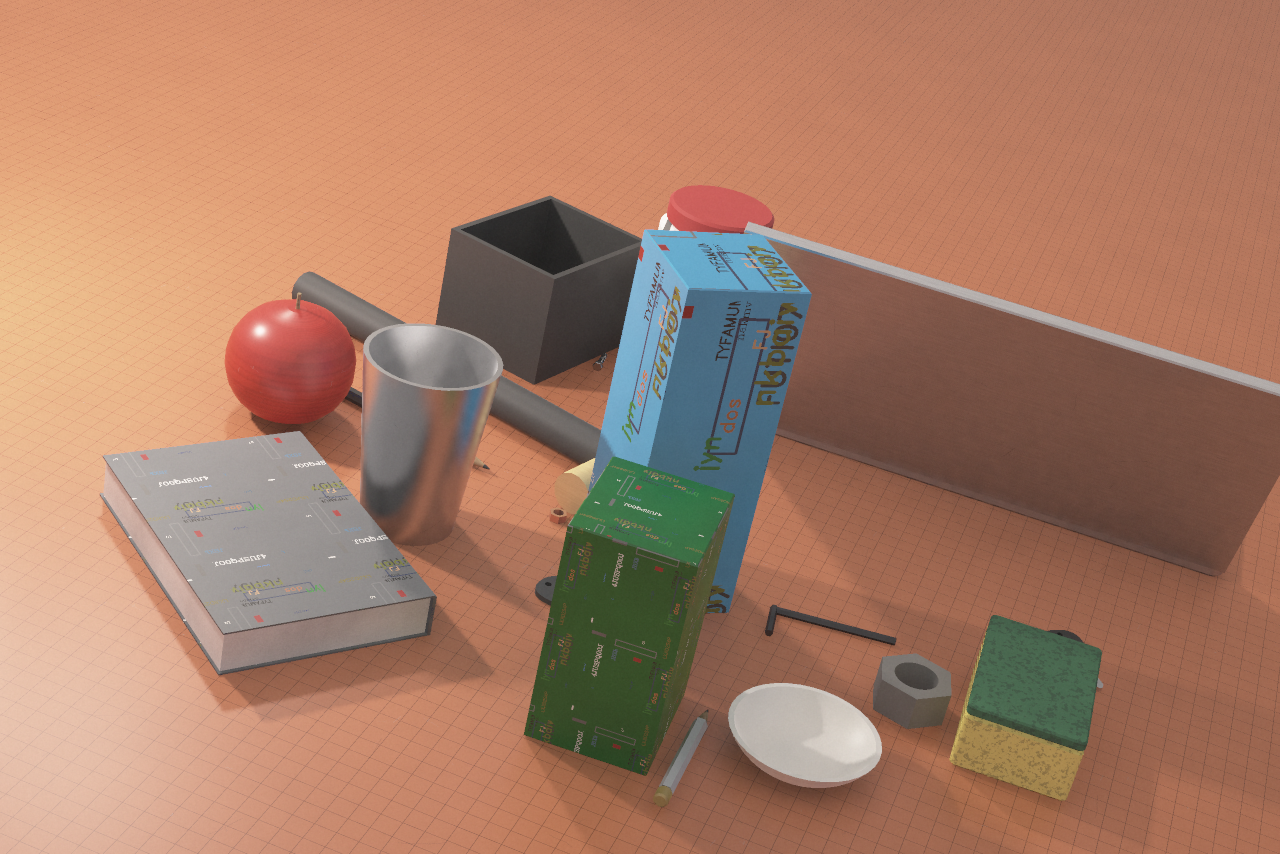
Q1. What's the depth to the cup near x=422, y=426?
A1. Around 1.108 meters.

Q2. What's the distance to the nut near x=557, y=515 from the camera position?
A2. About 1.206 meters.

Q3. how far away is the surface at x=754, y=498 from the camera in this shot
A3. Approximately 1.121 meters.

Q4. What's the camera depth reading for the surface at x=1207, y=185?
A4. The depth is 2.003 meters.

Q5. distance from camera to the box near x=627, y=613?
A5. It's 0.976 meters away.

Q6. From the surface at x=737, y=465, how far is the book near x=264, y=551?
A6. The distance is about 0.258 meters.

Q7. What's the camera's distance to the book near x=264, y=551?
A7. Maybe 1.075 meters.

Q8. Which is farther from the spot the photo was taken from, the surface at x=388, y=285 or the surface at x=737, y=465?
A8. the surface at x=388, y=285

